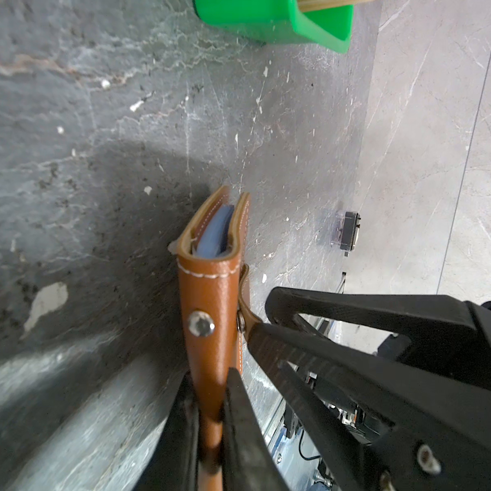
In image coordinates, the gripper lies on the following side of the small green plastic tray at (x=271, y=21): left.
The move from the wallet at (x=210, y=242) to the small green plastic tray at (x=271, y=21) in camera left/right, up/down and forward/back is 2.0 cm to the right, 6.9 cm up and 0.8 cm forward.
